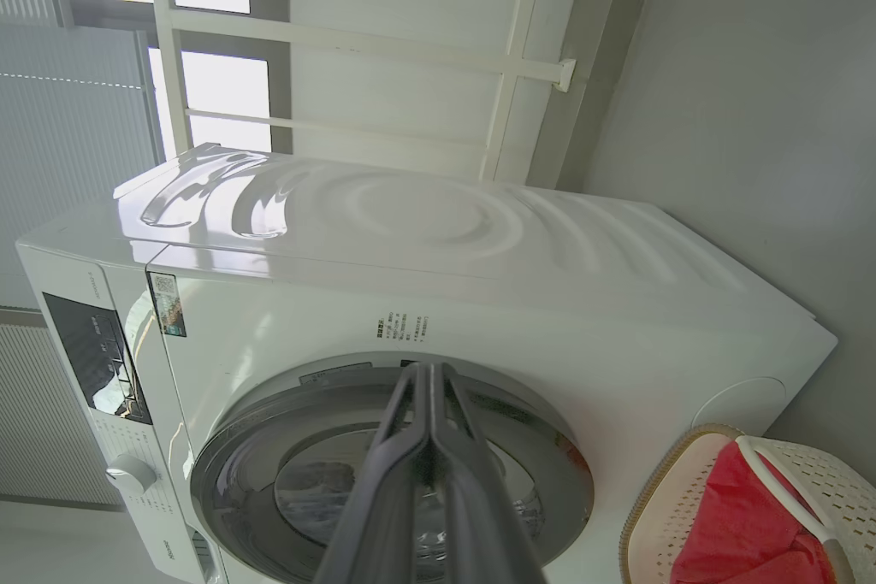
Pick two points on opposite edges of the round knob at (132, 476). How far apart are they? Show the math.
True span ≈ 5.7 cm
Endpoints: (114, 459), (146, 490)
Apparent span = √((146 - 114)² + (490 - 459)²) = 45 px
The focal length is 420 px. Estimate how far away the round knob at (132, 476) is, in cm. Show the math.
Depth = focal length × true span / apparent span = 420 × 5.7 / 45 = 53.2 cm
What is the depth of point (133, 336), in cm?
41.8
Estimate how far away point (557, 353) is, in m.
0.410
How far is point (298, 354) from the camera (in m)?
0.417
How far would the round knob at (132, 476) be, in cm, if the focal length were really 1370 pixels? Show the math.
Depth = focal length × true span / apparent span = 1370 × 5.7 / 45 = 173.5 cm
